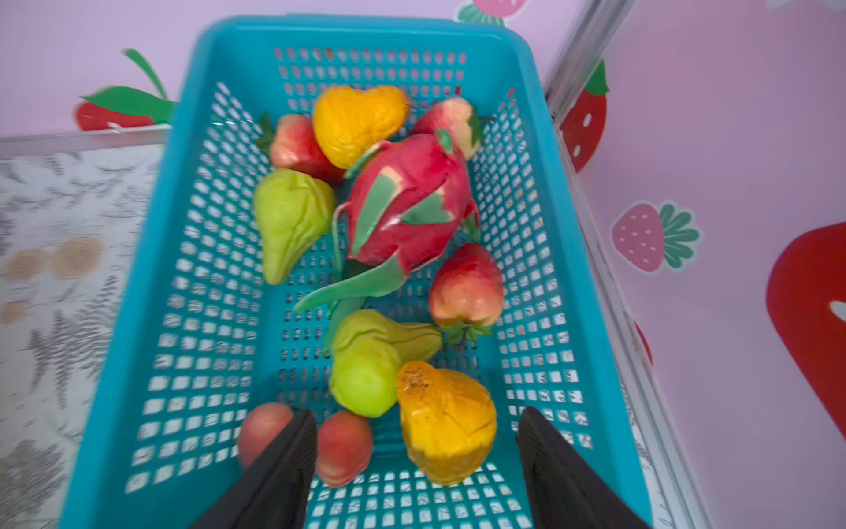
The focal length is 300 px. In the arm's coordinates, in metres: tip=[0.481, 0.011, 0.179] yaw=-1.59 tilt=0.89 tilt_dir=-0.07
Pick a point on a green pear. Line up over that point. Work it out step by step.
Green pear: at (370, 366)
Going straight down, the gripper lands at: (405, 413)
Gap right in the picture ≈ -0.023 m
Gap up in the picture ≈ 0.027 m
Picture right, in the arm's axes = (cos(yaw), sin(yaw)) = (cos(-1.59), sin(-1.59)) = (-0.019, -1.000)
Picture up, in the arm's axes = (-sin(yaw), cos(yaw)) = (1.000, -0.019)
Move = gap right * picture right + gap up * picture up = -0.023 * (-0.019, -1.000) + 0.027 * (1.000, -0.019) = (0.027, 0.022) m
Target = tip + move = (0.481, 0.011) + (0.027, 0.022) = (0.508, 0.033) m
Length of the move = sqrt(0.027^2 + 0.022^2) = 0.035 m
Lined up to begin with (within 0.02 m)? 0.035 >= 0.02, so no
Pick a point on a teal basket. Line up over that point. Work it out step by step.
Teal basket: at (137, 321)
Going straight down, the gripper lands at: (405, 413)
Gap right in the picture ≈ -0.140 m
Gap up in the picture ≈ 0.043 m
Picture right, in the arm's axes = (cos(yaw), sin(yaw)) = (cos(-1.59), sin(-1.59)) = (-0.019, -1.000)
Picture up, in the arm's axes = (-sin(yaw), cos(yaw)) = (1.000, -0.019)
Move = gap right * picture right + gap up * picture up = -0.140 * (-0.019, -1.000) + 0.043 * (1.000, -0.019) = (0.046, 0.139) m
Target = tip + move = (0.481, 0.011) + (0.046, 0.139) = (0.527, 0.150) m
Length of the move = sqrt(0.046^2 + 0.139^2) = 0.146 m
Lined up to begin with (within 0.02 m)? 0.146 >= 0.02, so no
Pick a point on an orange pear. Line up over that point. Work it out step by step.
Orange pear: at (448, 421)
Going straight down, the gripper lands at: (405, 413)
Gap right in the picture ≈ 0.026 m
Gap up in the picture ≈ -0.003 m
Picture right, in the arm's axes = (cos(yaw), sin(yaw)) = (cos(-1.59), sin(-1.59)) = (-0.019, -1.000)
Picture up, in the arm's axes = (-sin(yaw), cos(yaw)) = (1.000, -0.019)
Move = gap right * picture right + gap up * picture up = 0.026 * (-0.019, -1.000) + (-0.003) * (1.000, -0.019) = (-0.003, -0.026) m
Target = tip + move = (0.481, 0.011) + (-0.003, -0.026) = (0.478, -0.015) m
Length of the move = sqrt((-0.003)^2 + (-0.026)^2) = 0.026 m
Lined up to begin with (within 0.02 m)? 0.026 >= 0.02, so no
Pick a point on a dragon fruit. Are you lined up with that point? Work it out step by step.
Dragon fruit: at (408, 206)
Going straight down, the gripper lands at: (405, 413)
Gap right in the picture ≈ 0.001 m
Gap up in the picture ≈ 0.121 m
Picture right, in the arm's axes = (cos(yaw), sin(yaw)) = (cos(-1.59), sin(-1.59)) = (-0.019, -1.000)
Picture up, in the arm's axes = (-sin(yaw), cos(yaw)) = (1.000, -0.019)
Move = gap right * picture right + gap up * picture up = 0.001 * (-0.019, -1.000) + 0.121 * (1.000, -0.019) = (0.121, -0.003) m
Target = tip + move = (0.481, 0.011) + (0.121, -0.003) = (0.602, 0.008) m
Length of the move = sqrt(0.121^2 + (-0.003)^2) = 0.121 m
Lined up (within 0.02 m)? 0.121 >= 0.02, so no
